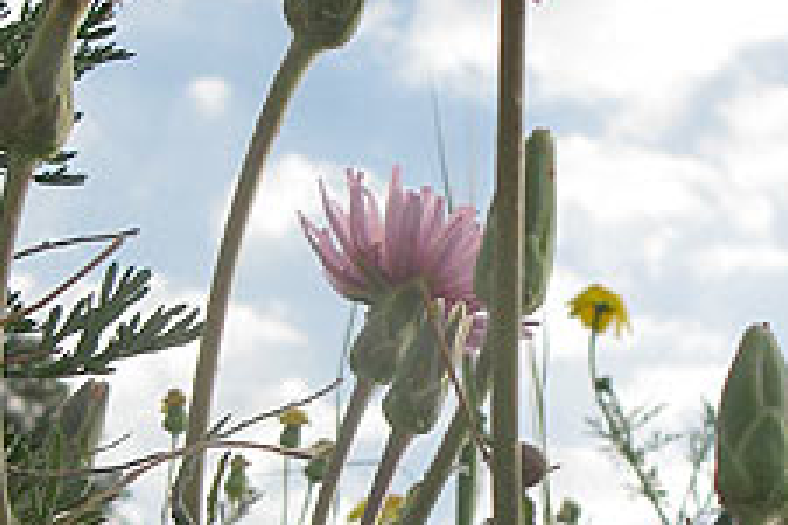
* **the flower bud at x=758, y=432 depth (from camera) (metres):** 0.407
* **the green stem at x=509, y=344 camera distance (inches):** 15.9
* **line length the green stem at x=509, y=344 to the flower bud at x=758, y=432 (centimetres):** 3.2
